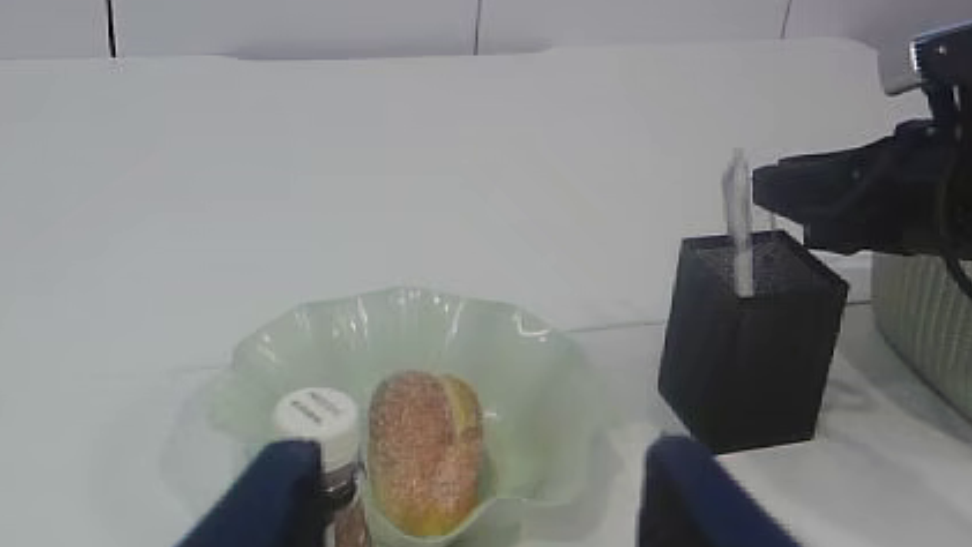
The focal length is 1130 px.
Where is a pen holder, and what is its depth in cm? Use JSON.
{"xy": [744, 363], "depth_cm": 64.6}
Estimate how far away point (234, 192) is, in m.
0.954
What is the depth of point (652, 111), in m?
1.180
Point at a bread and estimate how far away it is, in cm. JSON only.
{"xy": [425, 432], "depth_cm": 58.0}
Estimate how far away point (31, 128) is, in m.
1.050
